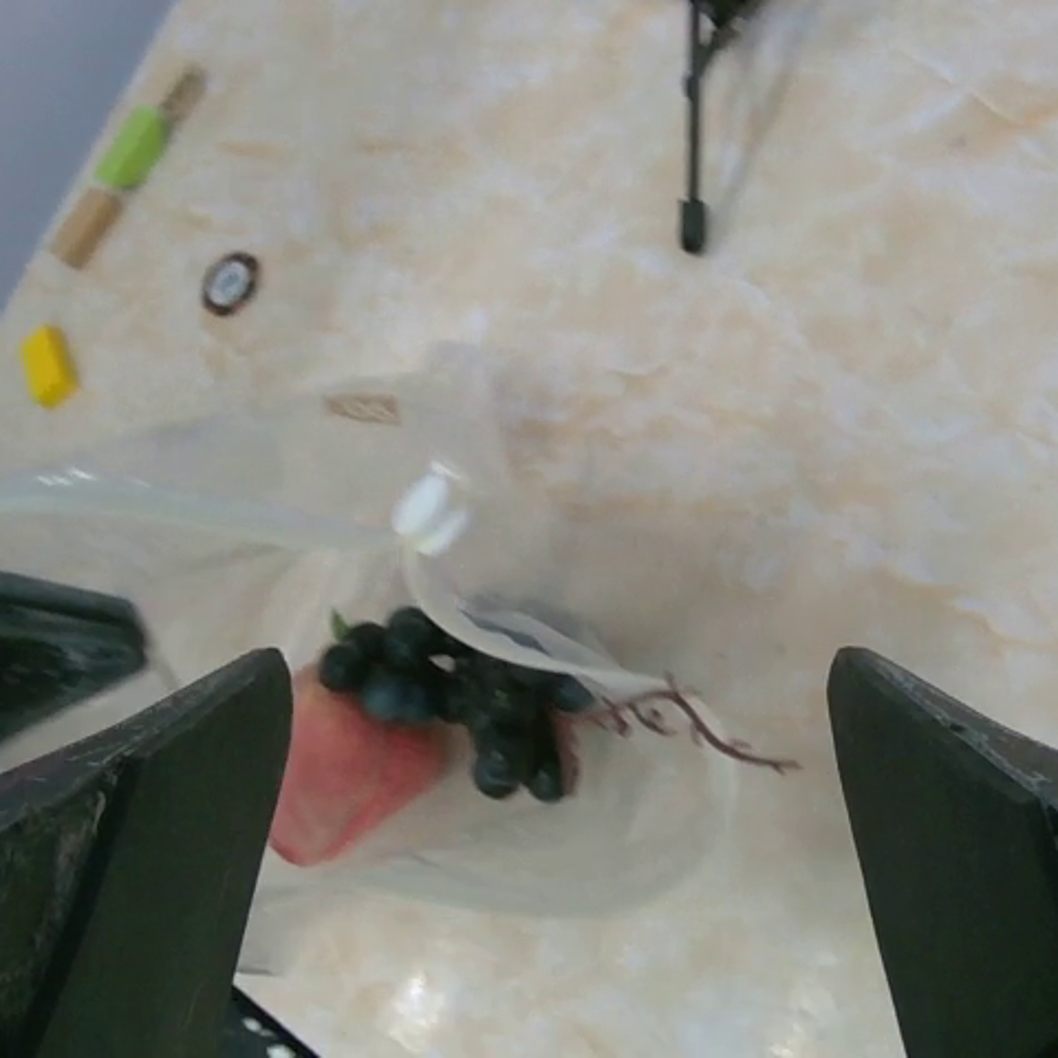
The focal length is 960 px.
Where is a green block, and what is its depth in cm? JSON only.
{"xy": [133, 153], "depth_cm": 59.1}
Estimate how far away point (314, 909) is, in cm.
39.7
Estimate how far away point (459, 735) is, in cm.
37.8
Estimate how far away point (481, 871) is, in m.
0.373
